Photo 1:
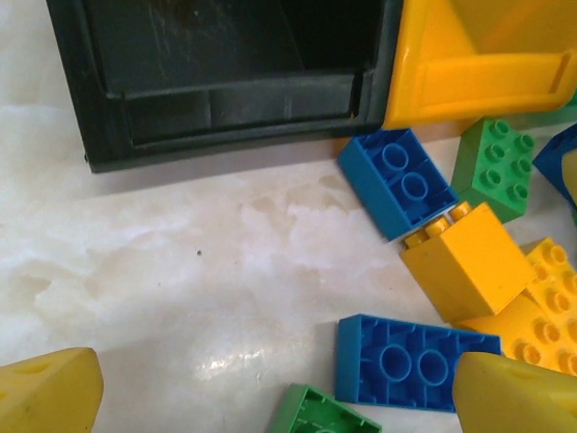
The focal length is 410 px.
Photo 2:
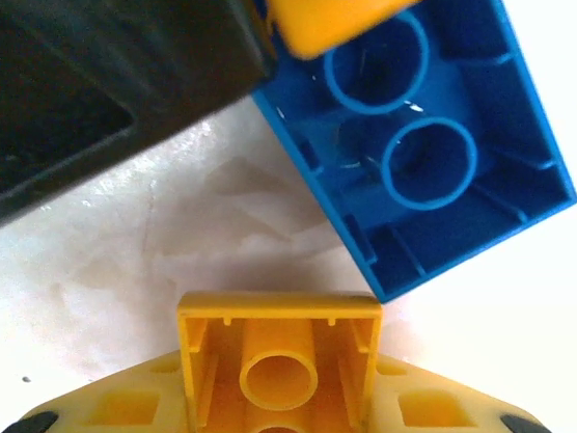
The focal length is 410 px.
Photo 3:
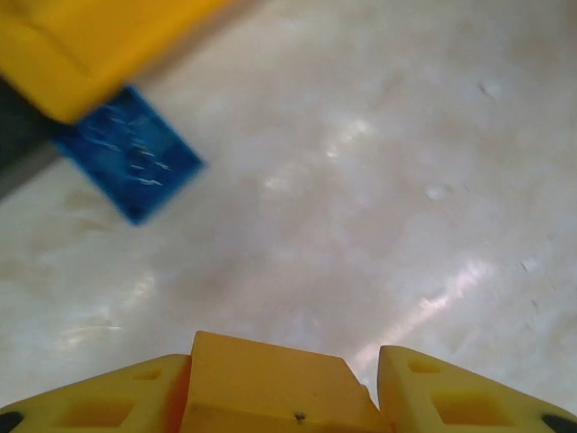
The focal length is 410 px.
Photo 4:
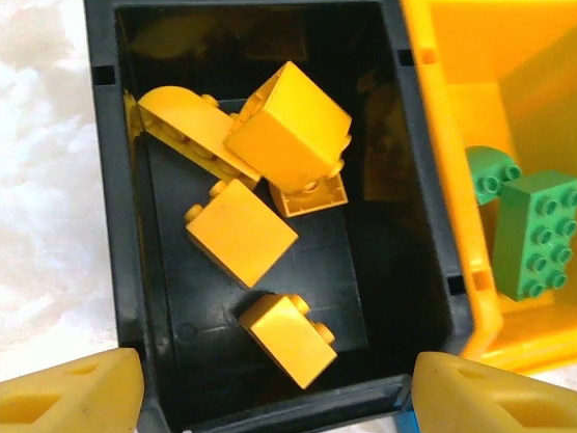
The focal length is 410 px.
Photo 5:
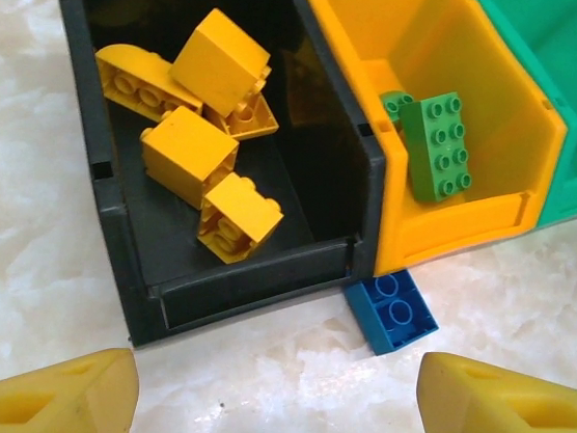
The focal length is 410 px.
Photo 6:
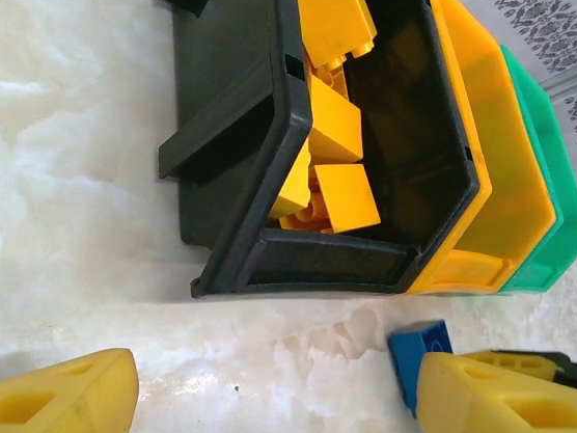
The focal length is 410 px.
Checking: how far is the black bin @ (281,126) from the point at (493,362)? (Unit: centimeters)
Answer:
20 centimeters or so.
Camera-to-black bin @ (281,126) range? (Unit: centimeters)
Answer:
Roughly 11 centimeters from the viewpoint.
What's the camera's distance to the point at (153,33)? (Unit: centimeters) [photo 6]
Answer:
Roughly 18 centimeters from the viewpoint.
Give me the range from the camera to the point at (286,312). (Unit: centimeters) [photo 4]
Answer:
Close to 16 centimeters.
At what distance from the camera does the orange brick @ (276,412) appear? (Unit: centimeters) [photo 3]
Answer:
Looks like 6 centimeters.
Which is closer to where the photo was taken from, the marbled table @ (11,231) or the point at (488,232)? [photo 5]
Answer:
The marbled table @ (11,231) is closest.
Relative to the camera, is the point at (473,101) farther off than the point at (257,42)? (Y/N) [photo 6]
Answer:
Y
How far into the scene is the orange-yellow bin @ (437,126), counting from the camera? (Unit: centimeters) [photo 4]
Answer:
Maybe 16 centimeters.
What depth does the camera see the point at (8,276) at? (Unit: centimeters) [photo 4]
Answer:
Approximately 18 centimeters.
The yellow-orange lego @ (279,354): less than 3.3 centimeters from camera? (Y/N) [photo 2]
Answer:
N
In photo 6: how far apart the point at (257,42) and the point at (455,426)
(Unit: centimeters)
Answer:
Close to 12 centimeters.
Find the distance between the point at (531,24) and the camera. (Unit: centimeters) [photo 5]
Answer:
The depth is 33 centimeters.
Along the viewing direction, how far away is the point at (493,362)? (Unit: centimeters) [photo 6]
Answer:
I'd say 24 centimeters.
